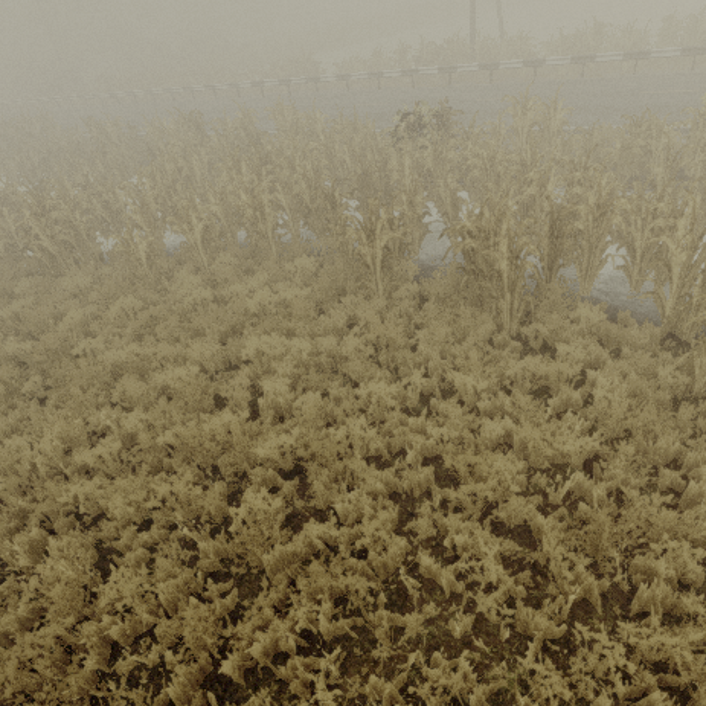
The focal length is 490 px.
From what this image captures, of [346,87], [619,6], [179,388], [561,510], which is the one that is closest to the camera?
[561,510]

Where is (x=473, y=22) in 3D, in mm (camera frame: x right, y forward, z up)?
(6607, 27420, 17889)

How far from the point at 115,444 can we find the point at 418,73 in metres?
23.9

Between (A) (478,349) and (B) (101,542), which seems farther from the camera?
(A) (478,349)

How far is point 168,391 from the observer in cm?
792

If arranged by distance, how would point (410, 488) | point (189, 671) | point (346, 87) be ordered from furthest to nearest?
point (346, 87), point (410, 488), point (189, 671)

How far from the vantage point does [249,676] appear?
4456mm

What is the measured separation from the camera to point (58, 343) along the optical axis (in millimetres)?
9236

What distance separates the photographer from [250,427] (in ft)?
21.0

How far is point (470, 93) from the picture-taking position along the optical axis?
2112 centimetres

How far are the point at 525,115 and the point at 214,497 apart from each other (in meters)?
12.2

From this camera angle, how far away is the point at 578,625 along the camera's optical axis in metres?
3.87

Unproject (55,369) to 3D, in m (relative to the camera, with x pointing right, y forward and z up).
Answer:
(-5.25, 8.86, -0.33)

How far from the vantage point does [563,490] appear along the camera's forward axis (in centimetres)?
517

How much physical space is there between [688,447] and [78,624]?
278 inches

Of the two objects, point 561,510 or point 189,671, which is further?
point 561,510

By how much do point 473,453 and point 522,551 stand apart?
118cm

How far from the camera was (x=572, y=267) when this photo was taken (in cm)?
955

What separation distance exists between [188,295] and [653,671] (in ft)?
30.0

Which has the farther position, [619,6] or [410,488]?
[619,6]

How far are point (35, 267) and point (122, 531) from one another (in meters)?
9.72

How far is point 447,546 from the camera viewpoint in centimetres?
493
